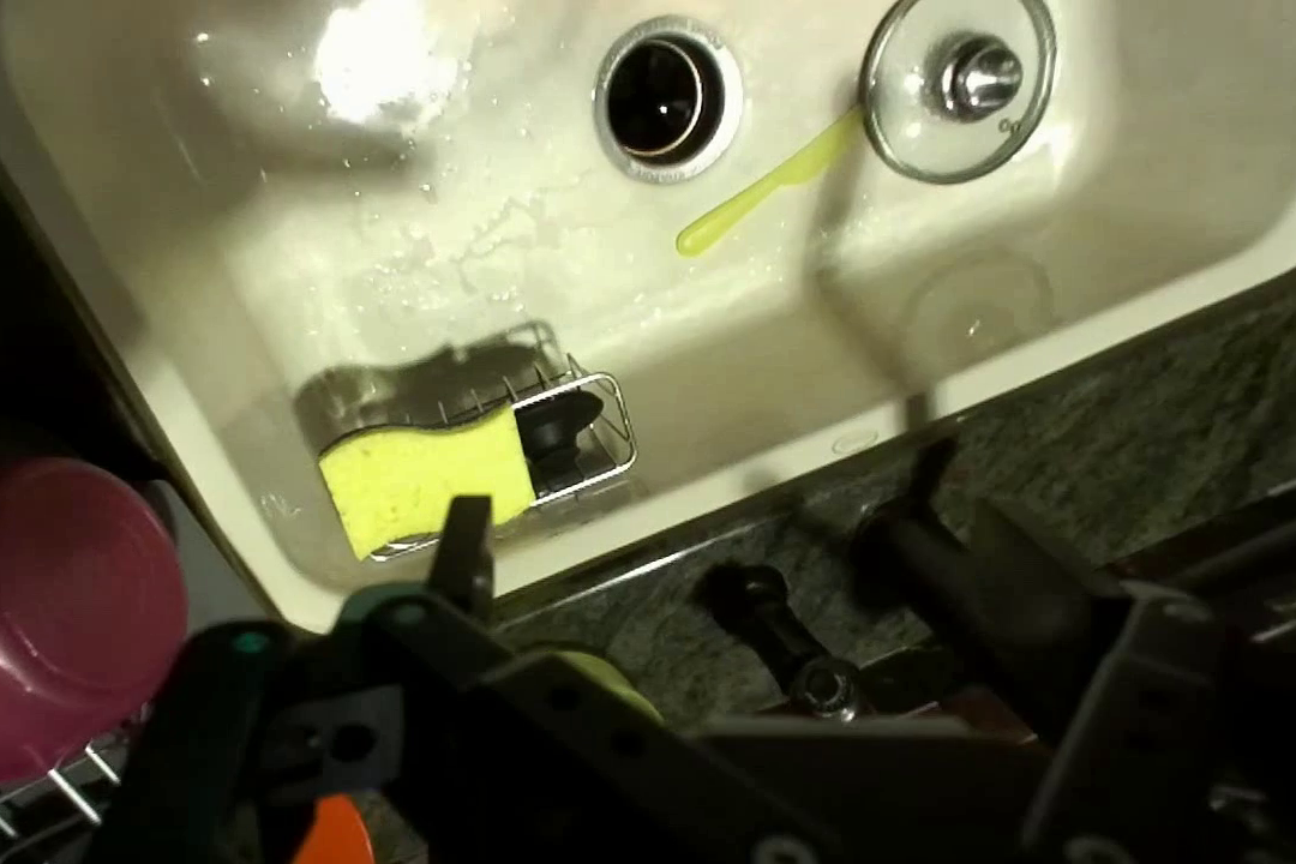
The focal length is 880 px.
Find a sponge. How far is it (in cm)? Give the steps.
Pixel: (395, 469)
Endpoints: (334, 501), (523, 455)
Apparent size = sqrt((523 - 334)**2 + (501 - 455)**2) = 195 px
Actual size ~ 11.3 cm
Depth = focal length * actual size / apparent size = 880 * 11.3 / 195 = 51.0 cm
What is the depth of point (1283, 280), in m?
0.561
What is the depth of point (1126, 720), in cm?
8.8
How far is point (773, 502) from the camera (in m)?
0.530
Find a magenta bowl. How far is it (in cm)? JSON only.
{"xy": [6, 616], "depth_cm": 28.0}
